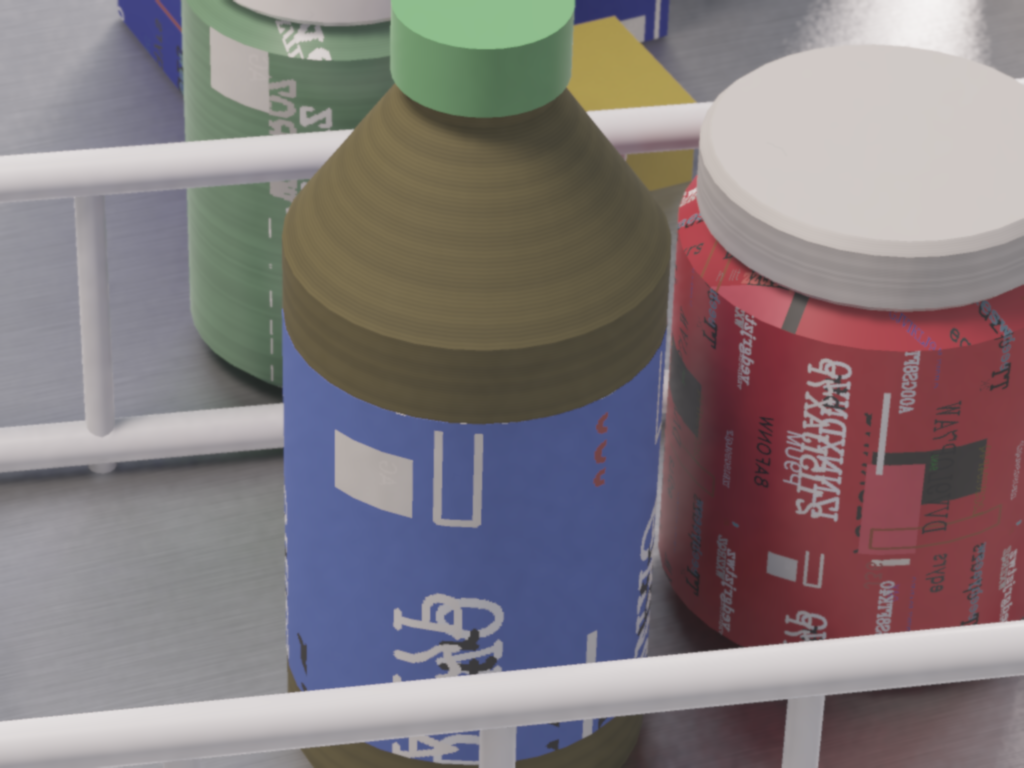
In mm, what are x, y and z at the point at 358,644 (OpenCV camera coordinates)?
(-27, 46, 674)

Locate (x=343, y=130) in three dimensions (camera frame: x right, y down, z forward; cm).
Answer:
(-3.2, -4.9, 73.9)

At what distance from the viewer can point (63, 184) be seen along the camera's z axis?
28.62 inches

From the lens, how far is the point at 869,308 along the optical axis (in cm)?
67.4

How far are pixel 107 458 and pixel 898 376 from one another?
0.575 ft

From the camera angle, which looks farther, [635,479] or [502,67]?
[635,479]

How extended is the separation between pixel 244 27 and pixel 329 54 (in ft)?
0.060

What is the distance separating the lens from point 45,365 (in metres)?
0.800

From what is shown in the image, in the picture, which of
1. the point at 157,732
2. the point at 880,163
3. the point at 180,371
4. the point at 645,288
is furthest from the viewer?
the point at 180,371

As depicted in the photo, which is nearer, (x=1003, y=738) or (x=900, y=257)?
(x=900, y=257)

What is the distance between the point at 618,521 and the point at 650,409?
21mm

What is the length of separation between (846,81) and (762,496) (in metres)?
0.078

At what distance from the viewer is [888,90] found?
0.705 metres

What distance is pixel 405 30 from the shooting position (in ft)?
2.036

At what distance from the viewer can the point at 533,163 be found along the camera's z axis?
24.76 inches

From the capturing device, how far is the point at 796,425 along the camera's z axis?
68.8cm

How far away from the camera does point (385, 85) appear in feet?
2.441
